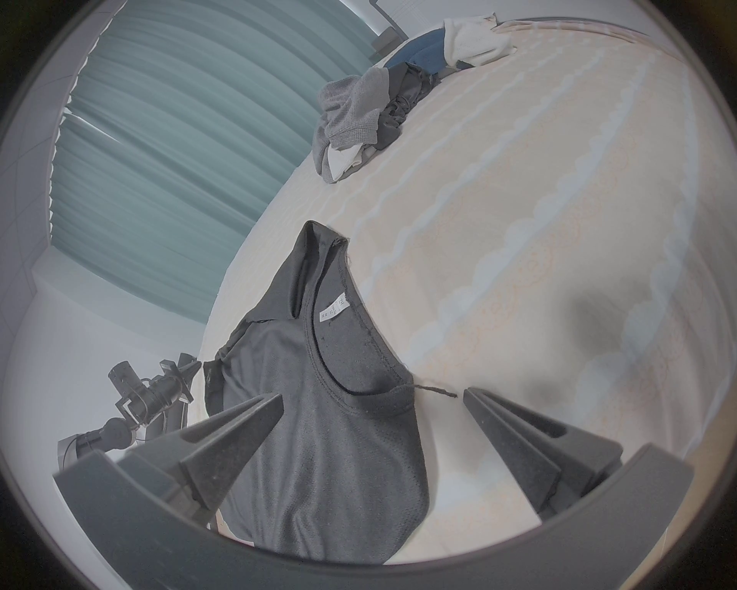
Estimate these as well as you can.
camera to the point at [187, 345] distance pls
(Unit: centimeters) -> 182.9 centimeters
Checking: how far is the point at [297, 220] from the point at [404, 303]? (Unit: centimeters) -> 37.6 centimeters
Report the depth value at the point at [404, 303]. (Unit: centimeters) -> 13.5 centimeters
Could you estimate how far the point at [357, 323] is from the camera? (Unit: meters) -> 0.161 meters
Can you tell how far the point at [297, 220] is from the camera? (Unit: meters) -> 0.414 meters
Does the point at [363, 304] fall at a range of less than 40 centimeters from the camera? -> Yes
